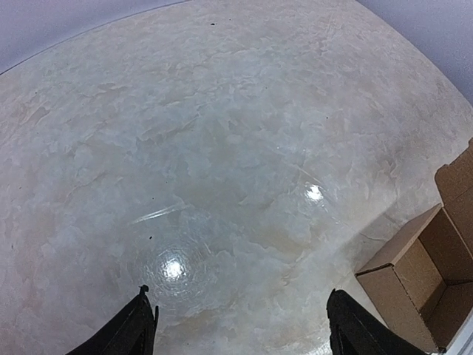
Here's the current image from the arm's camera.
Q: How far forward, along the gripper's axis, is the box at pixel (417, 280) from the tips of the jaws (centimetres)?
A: 9.1cm
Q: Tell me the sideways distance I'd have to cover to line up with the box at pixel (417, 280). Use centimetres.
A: 20.1cm to the right
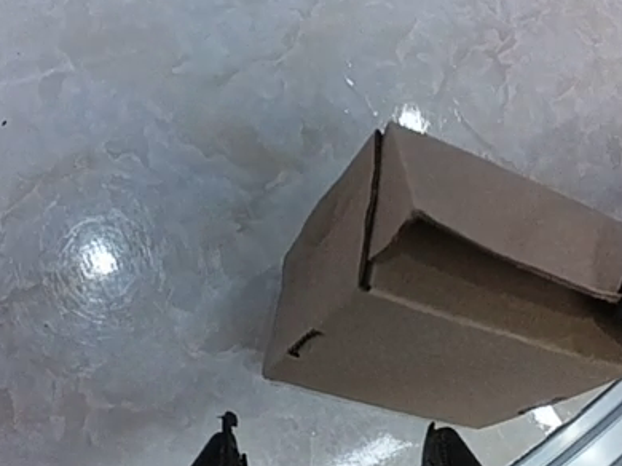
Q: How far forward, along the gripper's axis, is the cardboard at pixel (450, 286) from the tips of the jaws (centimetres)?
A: 6.1cm
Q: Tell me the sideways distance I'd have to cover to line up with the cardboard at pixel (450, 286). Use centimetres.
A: 3.4cm to the right
